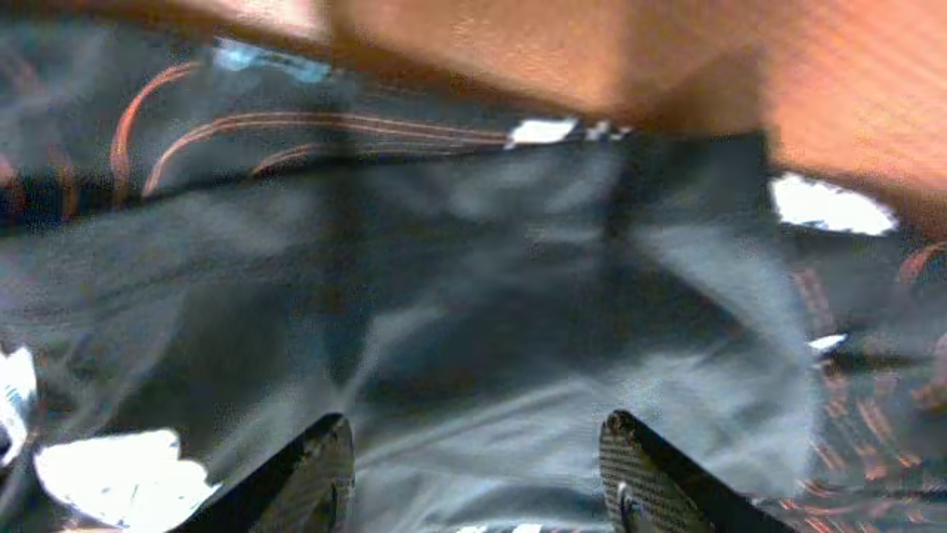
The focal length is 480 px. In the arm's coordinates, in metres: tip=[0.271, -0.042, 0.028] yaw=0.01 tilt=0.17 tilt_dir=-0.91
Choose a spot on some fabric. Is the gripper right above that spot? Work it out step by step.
Fabric: pixel (301, 252)
Where the gripper would land: (460, 317)
Offset right in the image ~ -0.037 m
Offset up in the image ~ 0.020 m
Image right, in the arm's axes = (cos(yaw), sin(yaw)) = (cos(0.01), sin(0.01)) = (1.000, 0.010)
Image up, in the arm's axes = (-sin(yaw), cos(yaw)) = (-0.010, 1.000)
Move = offset right * image right + offset up * image up = -0.037 * (1.000, 0.010) + 0.020 * (-0.010, 1.000) = (-0.037, 0.020) m
Goal = tip + move = (0.271, -0.042) + (-0.037, 0.020) = (0.234, -0.022) m
Distance to move = sqrt((-0.037)**2 + 0.020**2) = 0.042 m
Lined up (within 0.02 m)? 0.042 >= 0.02, so no
